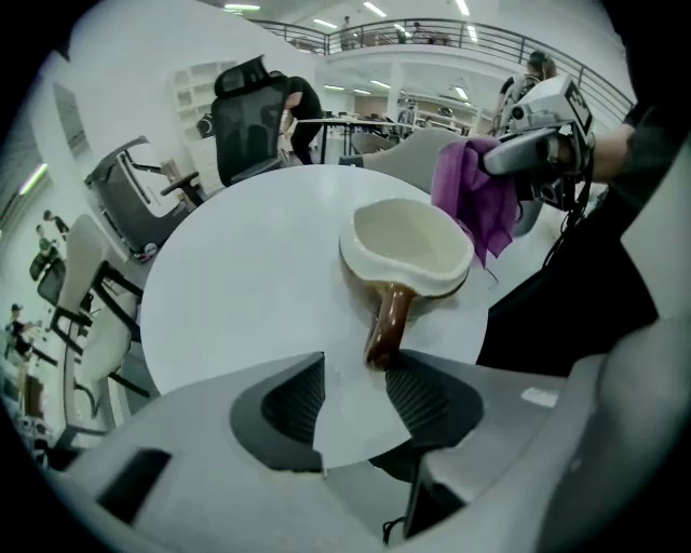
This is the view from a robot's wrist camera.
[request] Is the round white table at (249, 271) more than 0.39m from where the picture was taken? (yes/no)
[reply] No
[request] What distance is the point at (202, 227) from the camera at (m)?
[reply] ~0.280m
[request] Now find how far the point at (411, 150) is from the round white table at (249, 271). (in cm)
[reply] ~72.8cm
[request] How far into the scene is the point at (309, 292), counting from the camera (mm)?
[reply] ~211mm
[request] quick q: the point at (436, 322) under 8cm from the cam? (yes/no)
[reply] No
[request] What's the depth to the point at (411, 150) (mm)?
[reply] ~561mm
